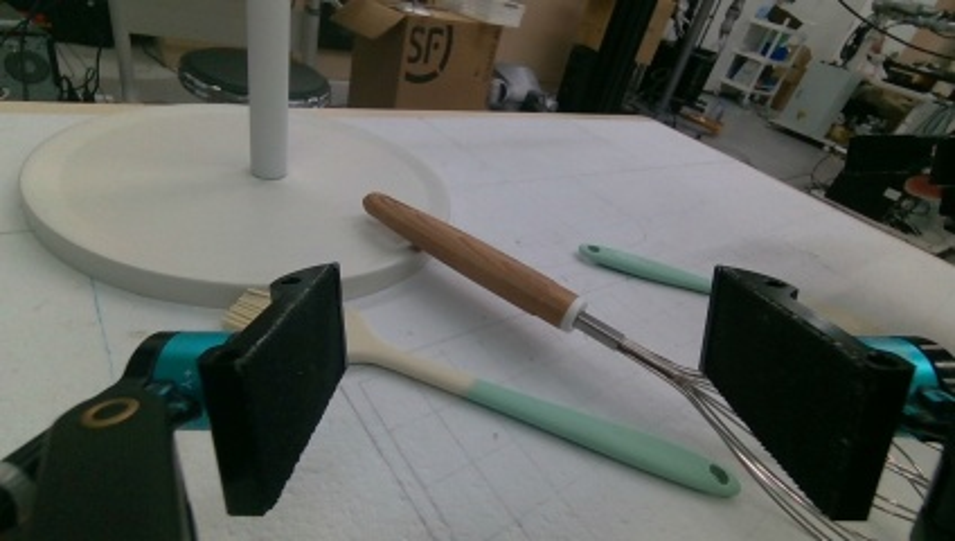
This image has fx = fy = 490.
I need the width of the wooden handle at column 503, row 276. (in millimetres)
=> 16 millimetres
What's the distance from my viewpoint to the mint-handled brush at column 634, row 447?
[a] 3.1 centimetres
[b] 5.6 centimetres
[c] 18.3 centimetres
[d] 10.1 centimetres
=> [c]
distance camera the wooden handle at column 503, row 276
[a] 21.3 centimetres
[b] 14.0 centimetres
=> [a]
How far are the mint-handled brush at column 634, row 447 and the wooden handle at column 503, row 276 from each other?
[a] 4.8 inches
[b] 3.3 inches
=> [b]
